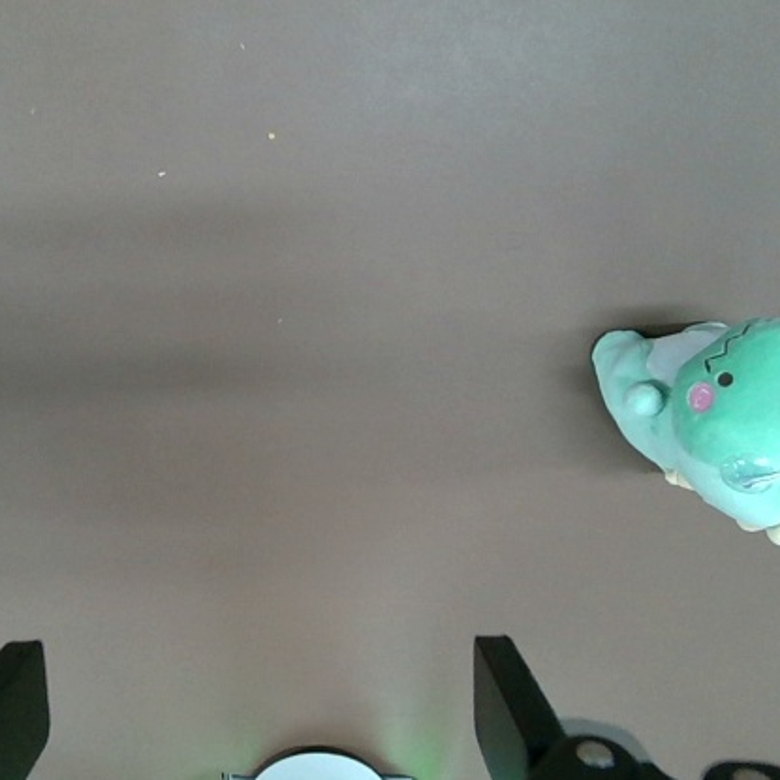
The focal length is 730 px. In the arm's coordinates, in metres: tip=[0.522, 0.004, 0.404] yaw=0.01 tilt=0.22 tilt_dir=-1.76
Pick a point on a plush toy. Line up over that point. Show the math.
Plush toy: pixel (752, 412)
Spot straight below the gripper: (313, 287)
Offset right in the picture ≈ 0.250 m
Offset up in the picture ≈ -0.037 m
Picture right, in the arm's axes = (cos(yaw), sin(yaw)) = (cos(0.01), sin(0.01)) = (1.000, 0.010)
Picture up, in the arm's axes = (-sin(yaw), cos(yaw)) = (-0.010, 1.000)
Move = offset right · picture right + offset up · picture up = 0.250 · (1.000, 0.010) + (-0.037) · (-0.010, 1.000) = (0.250, -0.034) m
Goal = tip + move = (0.522, 0.004) + (0.250, -0.034) = (0.772, -0.030) m
Distance to move = √(0.250² + (-0.034)²) = 0.252 m
Lined up before moving (within 0.02 m)? 0.252 ≥ 0.02, so no
